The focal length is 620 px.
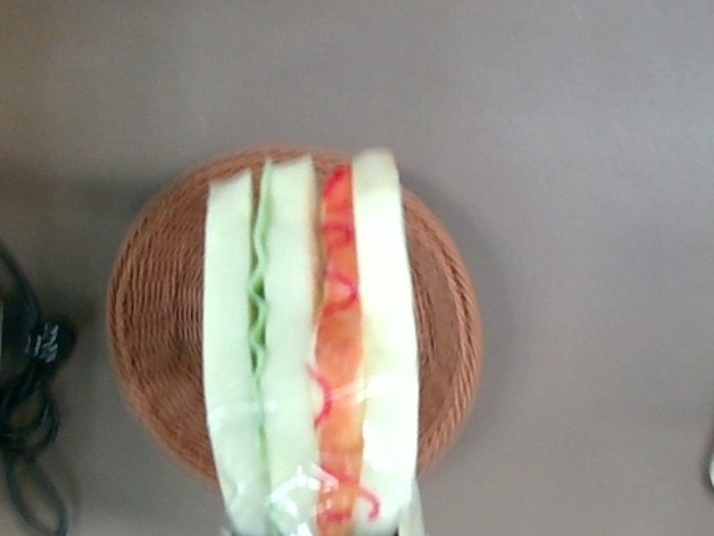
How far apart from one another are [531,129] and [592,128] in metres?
0.046

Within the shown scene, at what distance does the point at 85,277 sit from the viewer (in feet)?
1.796

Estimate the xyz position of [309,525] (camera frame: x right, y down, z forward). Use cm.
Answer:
(-1.0, 5.6, 13.3)

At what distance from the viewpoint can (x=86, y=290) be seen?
0.550 m

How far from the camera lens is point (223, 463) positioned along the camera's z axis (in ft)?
0.454

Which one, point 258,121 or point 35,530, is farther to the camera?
point 35,530

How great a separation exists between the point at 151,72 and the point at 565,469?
0.478 metres

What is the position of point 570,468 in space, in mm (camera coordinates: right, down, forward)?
(187, 176, 521)

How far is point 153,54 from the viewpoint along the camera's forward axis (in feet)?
1.642

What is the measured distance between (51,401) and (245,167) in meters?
0.297

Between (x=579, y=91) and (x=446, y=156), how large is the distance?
112 millimetres

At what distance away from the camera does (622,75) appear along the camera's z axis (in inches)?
17.81

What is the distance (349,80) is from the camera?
18.99 inches

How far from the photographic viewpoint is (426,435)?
1.562 ft

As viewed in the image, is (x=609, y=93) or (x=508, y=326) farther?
(x=508, y=326)

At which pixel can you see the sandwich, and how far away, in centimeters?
(312, 374), 13.9 centimeters

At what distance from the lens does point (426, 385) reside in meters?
0.491

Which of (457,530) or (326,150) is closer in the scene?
(326,150)
